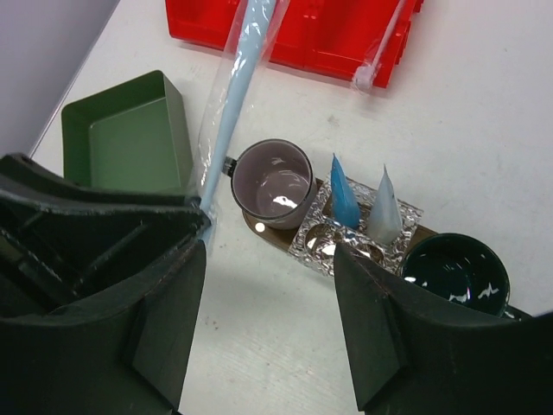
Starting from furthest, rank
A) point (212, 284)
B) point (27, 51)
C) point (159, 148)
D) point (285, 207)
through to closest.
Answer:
1. point (27, 51)
2. point (159, 148)
3. point (212, 284)
4. point (285, 207)

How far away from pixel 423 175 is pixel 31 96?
2.245ft

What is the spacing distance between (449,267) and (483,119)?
8.04 inches

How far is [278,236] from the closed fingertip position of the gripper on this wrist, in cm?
28.3

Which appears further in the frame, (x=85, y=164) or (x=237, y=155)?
(x=85, y=164)

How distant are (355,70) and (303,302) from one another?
0.311m

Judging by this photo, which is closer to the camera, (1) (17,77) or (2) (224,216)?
(2) (224,216)

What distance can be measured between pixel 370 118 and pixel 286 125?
11.8 cm

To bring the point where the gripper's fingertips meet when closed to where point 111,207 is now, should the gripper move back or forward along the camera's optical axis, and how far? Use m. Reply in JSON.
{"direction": "forward", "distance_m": 0.036}

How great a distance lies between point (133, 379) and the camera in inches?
2.95

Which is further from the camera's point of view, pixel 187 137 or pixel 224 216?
pixel 187 137

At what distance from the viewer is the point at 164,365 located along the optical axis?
0.096 m

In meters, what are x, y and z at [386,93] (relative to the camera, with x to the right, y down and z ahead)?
(0.156, -0.157, 0.472)

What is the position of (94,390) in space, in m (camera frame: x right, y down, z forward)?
(-0.034, 0.034, 0.063)

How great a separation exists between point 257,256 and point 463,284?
247mm

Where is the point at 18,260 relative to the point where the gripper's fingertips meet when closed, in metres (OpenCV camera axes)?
(-0.121, 0.008, 0.014)

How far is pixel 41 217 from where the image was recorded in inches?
6.62

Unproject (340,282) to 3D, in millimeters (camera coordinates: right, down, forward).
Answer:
(26, 30, 136)

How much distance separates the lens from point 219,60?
55.4cm

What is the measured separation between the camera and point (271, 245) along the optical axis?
1.505ft

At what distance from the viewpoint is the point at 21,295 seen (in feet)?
0.541

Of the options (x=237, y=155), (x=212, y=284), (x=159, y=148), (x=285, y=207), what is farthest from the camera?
(x=159, y=148)

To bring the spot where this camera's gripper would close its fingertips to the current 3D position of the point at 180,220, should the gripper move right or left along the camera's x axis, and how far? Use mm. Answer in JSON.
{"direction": "left", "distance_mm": 52}

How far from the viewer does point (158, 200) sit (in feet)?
0.719

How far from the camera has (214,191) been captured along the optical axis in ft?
0.692

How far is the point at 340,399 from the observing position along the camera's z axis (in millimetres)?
394

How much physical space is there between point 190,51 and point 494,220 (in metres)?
0.521
